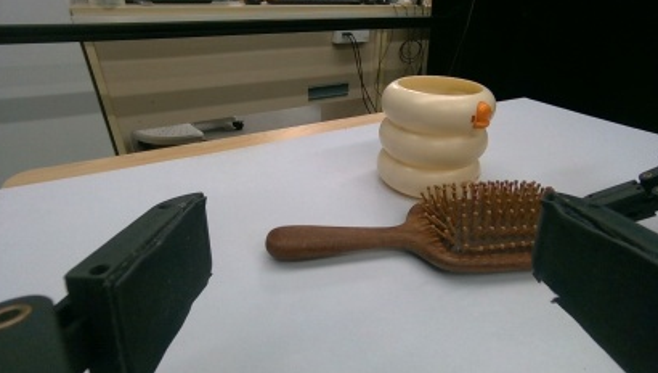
Any holder in view? Answer in JSON. Answer: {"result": true}
Say the depth of the brush located at (440, 233). Give it in centimetres. Answer in JSON. Answer: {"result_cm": 25.0}
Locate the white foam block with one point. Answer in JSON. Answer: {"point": null}
How far does pixel (495, 332) lie from the point of view of this shot? Give it in centimetres. Answer in JSON. Answer: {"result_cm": 19.9}
is pixel (454, 351) further away than 10 centimetres from cam
Answer in JSON. Answer: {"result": true}
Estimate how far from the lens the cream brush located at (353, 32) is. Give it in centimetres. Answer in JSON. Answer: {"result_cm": null}
